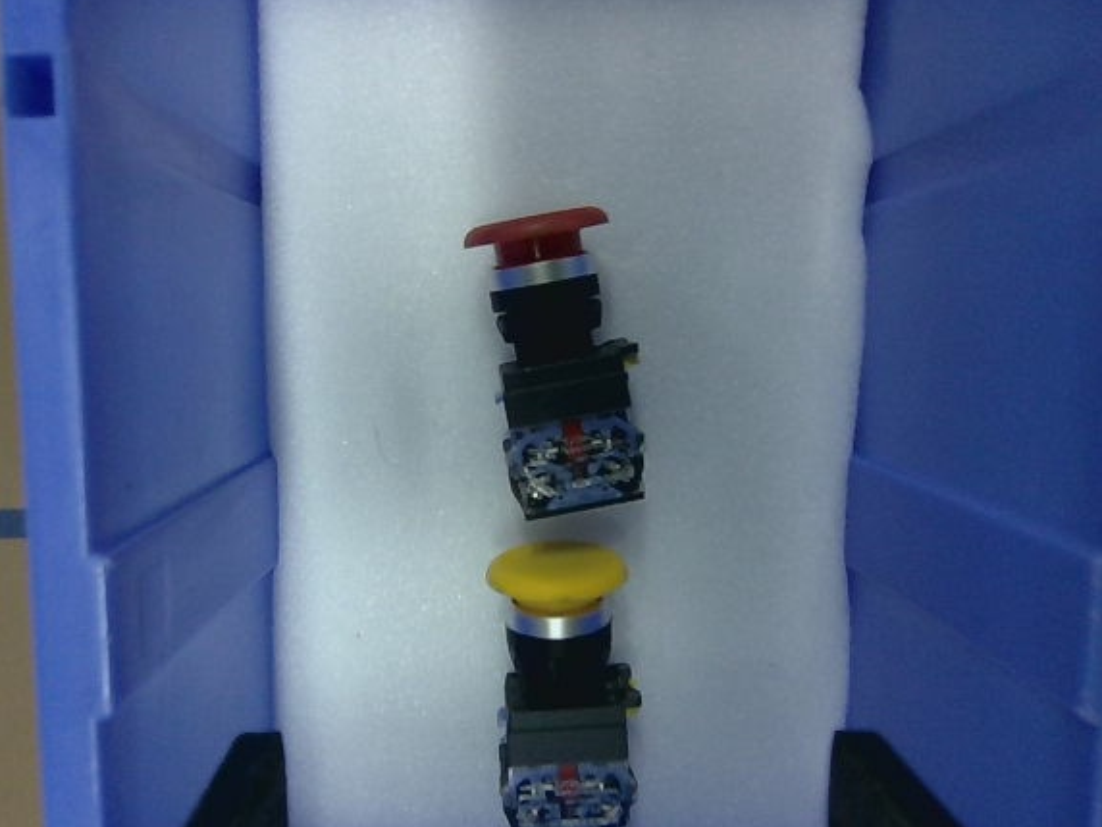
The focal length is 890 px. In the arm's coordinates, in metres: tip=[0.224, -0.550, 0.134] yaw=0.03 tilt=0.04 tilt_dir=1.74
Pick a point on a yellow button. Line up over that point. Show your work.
Yellow button: at (553, 579)
Going straight down, the gripper lands at: (547, 625)
Gap right in the picture ≈ 0.002 m
Gap up in the picture ≈ 0.012 m
Picture right, in the arm's axes = (cos(yaw), sin(yaw)) = (cos(0.03), sin(0.03)) = (1.000, 0.030)
Picture up, in the arm's axes = (-sin(yaw), cos(yaw)) = (-0.030, 1.000)
Move = gap right * picture right + gap up * picture up = 0.002 * (1.000, 0.030) + 0.012 * (-0.030, 1.000) = (0.002, 0.012) m
Target = tip + move = (0.224, -0.550) + (0.002, 0.012) = (0.226, -0.538) m
Length of the move = sqrt(0.002^2 + 0.012^2) = 0.012 m
Lined up already (within 0.02 m)? 0.012 < 0.02, so yes
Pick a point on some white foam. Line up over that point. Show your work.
White foam: at (438, 106)
Going straight down, the gripper lands at: (547, 625)
Gap right in the picture ≈ -0.027 m
Gap up in the picture ≈ 0.142 m
Picture right, in the arm's axes = (cos(yaw), sin(yaw)) = (cos(0.03), sin(0.03)) = (1.000, 0.030)
Picture up, in the arm's axes = (-sin(yaw), cos(yaw)) = (-0.030, 1.000)
Move = gap right * picture right + gap up * picture up = -0.027 * (1.000, 0.030) + 0.142 * (-0.030, 1.000) = (-0.031, 0.141) m
Target = tip + move = (0.224, -0.550) + (-0.031, 0.141) = (0.193, -0.409) m
Length of the move = sqrt((-0.031)^2 + 0.141^2) = 0.144 m
Lined up already (within 0.02 m)? 0.144 >= 0.02, so no
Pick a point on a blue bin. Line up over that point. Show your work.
Blue bin: at (977, 504)
Going straight down, the gripper lands at: (547, 625)
Gap right in the picture ≈ 0.094 m
Gap up in the picture ≈ 0.035 m
Picture right, in the arm's axes = (cos(yaw), sin(yaw)) = (cos(0.03), sin(0.03)) = (1.000, 0.030)
Picture up, in the arm's axes = (-sin(yaw), cos(yaw)) = (-0.030, 1.000)
Move = gap right * picture right + gap up * picture up = 0.094 * (1.000, 0.030) + 0.035 * (-0.030, 1.000) = (0.093, 0.038) m
Target = tip + move = (0.224, -0.550) + (0.093, 0.038) = (0.317, -0.512) m
Length of the move = sqrt(0.093^2 + 0.038^2) = 0.100 m
Lined up already (within 0.02 m)? 0.100 >= 0.02, so no
